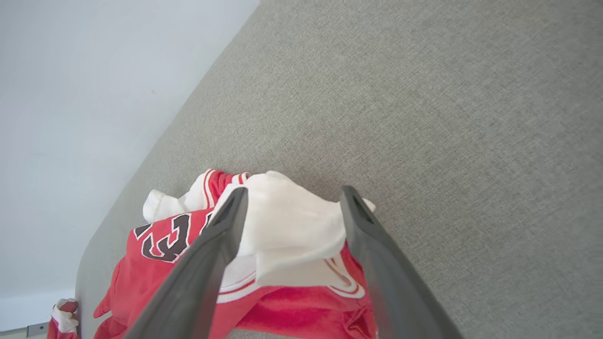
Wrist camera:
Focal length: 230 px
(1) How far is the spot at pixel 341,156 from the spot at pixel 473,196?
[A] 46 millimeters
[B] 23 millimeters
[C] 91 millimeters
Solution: C
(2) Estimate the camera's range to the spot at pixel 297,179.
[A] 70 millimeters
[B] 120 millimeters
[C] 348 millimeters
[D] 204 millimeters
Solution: D
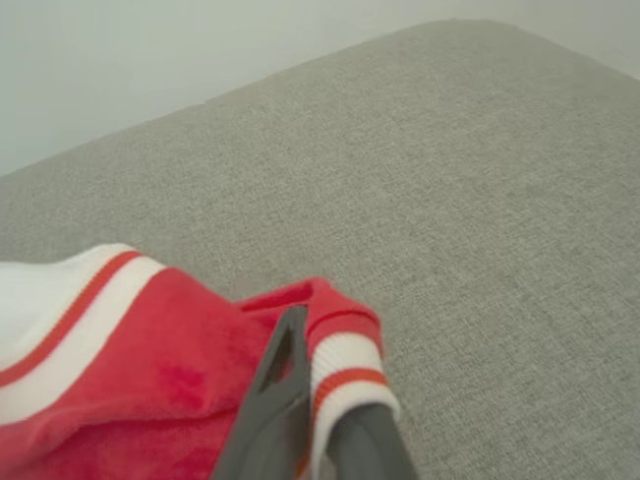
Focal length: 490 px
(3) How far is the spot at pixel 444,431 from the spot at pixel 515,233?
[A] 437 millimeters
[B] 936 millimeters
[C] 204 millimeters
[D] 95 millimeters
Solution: D
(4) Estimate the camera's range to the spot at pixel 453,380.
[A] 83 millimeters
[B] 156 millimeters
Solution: B
